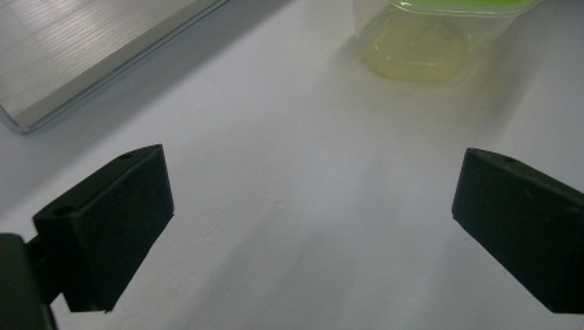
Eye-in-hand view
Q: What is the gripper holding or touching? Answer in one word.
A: Nothing
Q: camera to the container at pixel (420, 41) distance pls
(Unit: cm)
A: approx. 20.2 centimeters
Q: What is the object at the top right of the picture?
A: It is a clear container with a green rim or lid, only partly in view.
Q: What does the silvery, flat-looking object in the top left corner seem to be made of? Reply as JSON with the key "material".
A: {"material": "metal"}
